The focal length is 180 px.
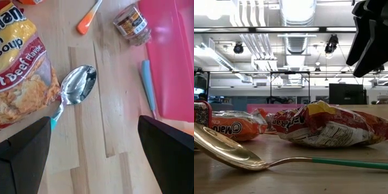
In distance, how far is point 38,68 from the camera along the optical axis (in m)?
0.17

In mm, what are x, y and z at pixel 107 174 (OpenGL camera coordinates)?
(14, -107, -245)

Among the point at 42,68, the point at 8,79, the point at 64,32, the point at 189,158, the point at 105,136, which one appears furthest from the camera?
the point at 105,136

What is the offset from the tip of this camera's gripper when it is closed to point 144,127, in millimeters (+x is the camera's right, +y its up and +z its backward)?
(28, -1, -4)

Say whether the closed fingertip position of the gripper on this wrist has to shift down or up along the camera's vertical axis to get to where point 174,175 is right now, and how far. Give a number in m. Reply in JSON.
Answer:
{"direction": "down", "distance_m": 0.018}

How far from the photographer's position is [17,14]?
152mm

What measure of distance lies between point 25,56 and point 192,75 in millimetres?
403

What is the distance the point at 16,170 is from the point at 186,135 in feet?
0.24

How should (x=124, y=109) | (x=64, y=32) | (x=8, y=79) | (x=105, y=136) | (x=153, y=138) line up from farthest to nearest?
1. (x=124, y=109)
2. (x=105, y=136)
3. (x=64, y=32)
4. (x=8, y=79)
5. (x=153, y=138)

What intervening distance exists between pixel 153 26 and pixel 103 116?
0.19 m

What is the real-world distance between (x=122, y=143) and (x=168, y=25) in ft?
0.67

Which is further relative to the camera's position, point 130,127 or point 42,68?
point 130,127

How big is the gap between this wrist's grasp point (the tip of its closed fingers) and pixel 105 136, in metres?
0.15

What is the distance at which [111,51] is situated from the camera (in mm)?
280

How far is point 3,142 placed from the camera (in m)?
0.07

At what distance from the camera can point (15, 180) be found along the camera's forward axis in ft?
0.20

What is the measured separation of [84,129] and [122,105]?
0.08 meters

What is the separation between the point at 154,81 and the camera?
334 millimetres

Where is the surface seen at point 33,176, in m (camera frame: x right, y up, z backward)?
(-0.029, -0.036, -0.078)

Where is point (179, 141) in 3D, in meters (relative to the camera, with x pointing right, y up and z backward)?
(0.035, -0.019, -0.079)

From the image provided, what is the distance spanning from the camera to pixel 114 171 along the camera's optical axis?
253 mm

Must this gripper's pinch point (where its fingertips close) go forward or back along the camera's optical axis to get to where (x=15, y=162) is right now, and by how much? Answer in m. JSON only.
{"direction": "back", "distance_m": 0.049}

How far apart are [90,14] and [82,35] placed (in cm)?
3.9

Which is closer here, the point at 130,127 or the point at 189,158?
the point at 189,158

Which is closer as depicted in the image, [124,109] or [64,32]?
[64,32]

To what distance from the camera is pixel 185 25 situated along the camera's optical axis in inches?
17.71

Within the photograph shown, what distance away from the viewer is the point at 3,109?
0.14 meters
